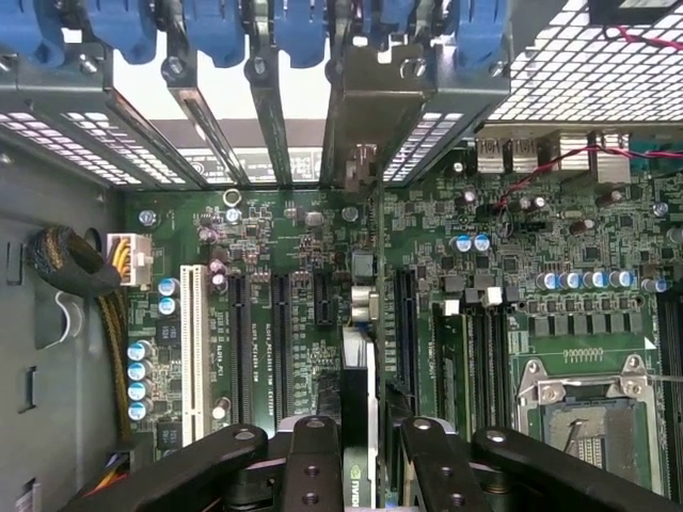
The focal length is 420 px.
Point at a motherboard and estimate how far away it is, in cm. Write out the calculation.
Pixel: (510, 314)
Edges: (134, 288), (659, 326)
Apparent span = sqrt((659 - 134)**2 + (326 - 288)**2) = 526 px
True span ~ 27.3 cm
Depth = focal length * true span / apparent span = 420 * 27.3 / 526 = 21.8 cm
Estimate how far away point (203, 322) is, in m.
0.196
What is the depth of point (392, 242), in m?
0.215
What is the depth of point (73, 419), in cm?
16.8
